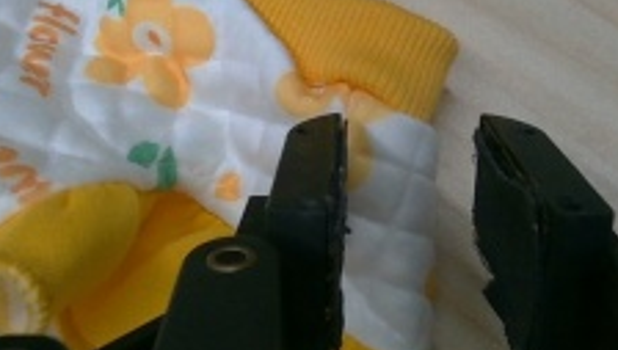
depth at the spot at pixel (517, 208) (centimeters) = 7.8
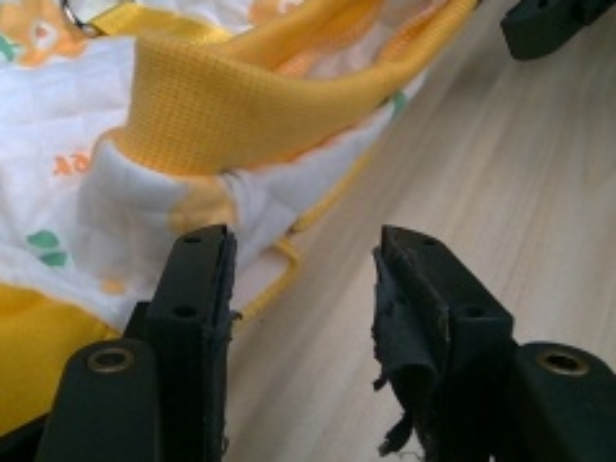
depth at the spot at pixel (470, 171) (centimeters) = 19.5
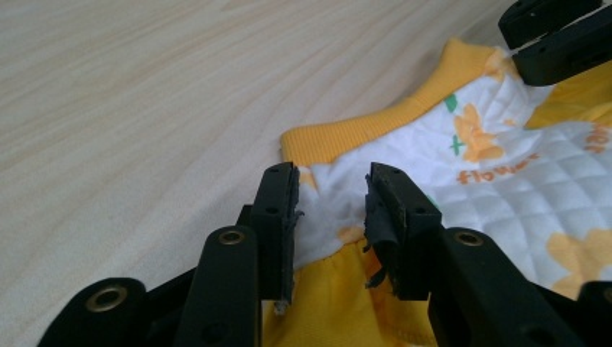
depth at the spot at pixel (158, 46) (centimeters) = 15.9
